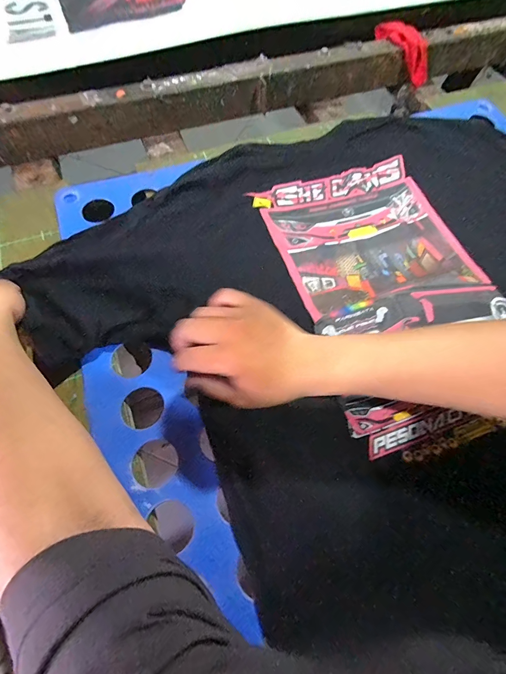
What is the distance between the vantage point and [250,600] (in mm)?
248

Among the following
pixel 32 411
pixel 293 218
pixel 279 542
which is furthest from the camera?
pixel 293 218

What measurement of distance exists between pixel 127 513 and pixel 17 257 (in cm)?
34.7

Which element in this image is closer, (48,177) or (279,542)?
(279,542)

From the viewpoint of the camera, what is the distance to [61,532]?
0.542 feet

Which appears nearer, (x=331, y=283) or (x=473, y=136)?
(x=331, y=283)

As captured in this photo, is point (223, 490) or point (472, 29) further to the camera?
point (472, 29)

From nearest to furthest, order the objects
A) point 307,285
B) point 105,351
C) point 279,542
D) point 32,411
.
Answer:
point 32,411
point 279,542
point 105,351
point 307,285

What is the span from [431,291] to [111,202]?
1.328ft

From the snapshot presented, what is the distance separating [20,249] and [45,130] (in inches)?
7.83

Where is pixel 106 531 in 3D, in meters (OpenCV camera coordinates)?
(-0.077, 0.102, 0.172)

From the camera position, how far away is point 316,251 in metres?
0.398

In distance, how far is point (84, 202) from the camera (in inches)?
17.07

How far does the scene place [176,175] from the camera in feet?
1.487

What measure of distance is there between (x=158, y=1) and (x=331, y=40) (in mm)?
362

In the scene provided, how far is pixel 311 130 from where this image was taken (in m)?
0.521

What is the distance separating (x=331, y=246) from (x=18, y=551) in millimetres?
389

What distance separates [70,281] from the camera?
0.365m

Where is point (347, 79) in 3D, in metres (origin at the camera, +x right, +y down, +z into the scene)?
(0.162, -0.440, 0.583)

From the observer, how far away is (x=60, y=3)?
677 mm

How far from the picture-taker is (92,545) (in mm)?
163

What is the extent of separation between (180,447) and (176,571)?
13.9 cm

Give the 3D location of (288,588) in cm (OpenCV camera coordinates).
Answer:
(2.7, 19.1, 24.8)
